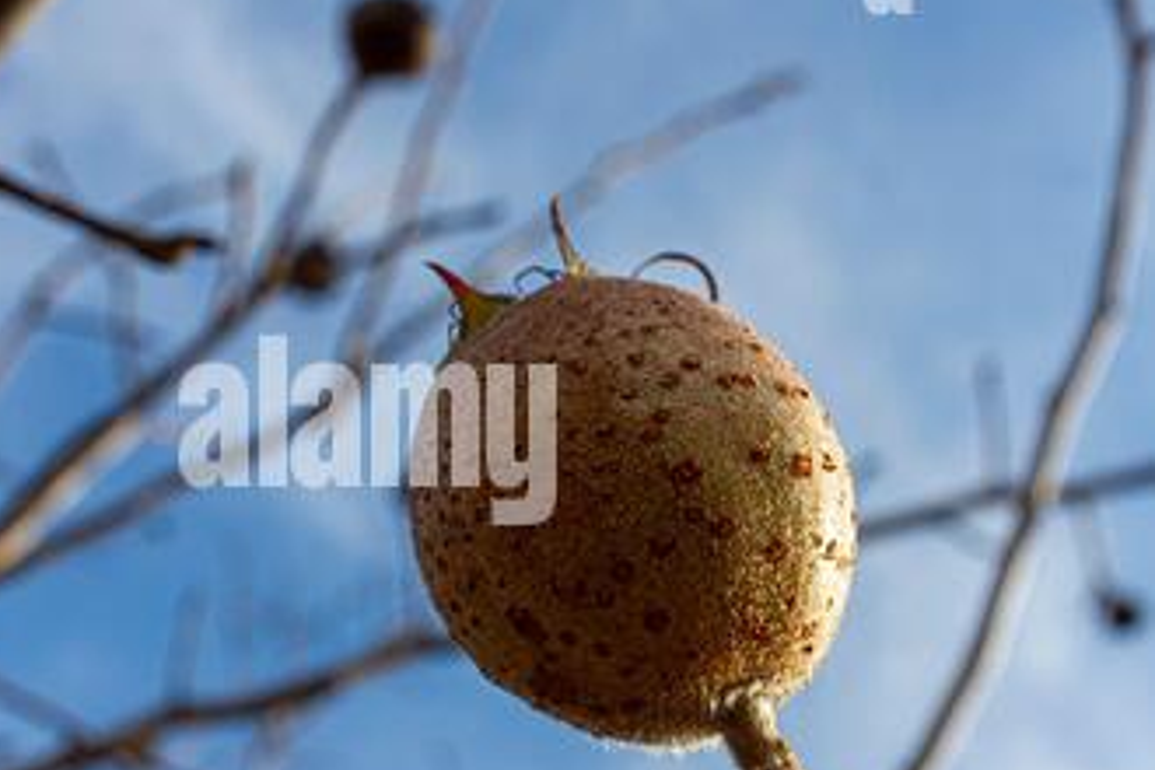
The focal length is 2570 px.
viewer distance to the seed ball on branch at 645,516: 17.4 cm
the spot at 680,400 observed depth: 17.9 cm
camera-to-spot at 747,600 distance: 17.8 cm
the spot at 715,474 camera depth: 17.6 cm
